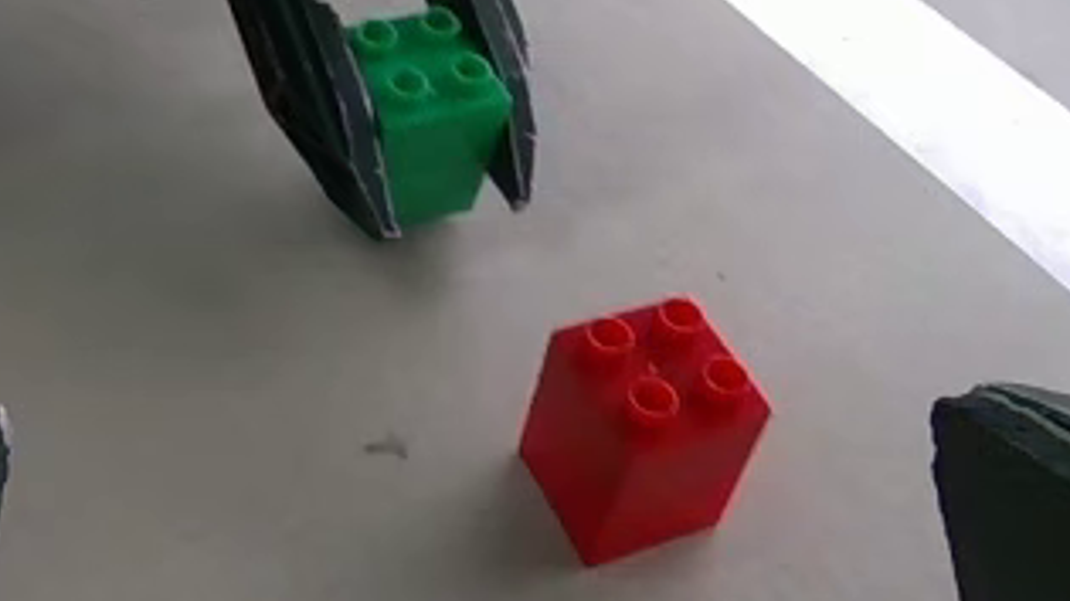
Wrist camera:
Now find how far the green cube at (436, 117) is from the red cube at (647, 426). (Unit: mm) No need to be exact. My estimate is 83 millimeters.
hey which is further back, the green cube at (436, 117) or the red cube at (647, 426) The green cube is further away.
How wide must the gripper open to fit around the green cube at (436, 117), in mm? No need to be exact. I'd say 29 millimeters.
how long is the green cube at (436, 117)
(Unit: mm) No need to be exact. It's 44 millimeters long.
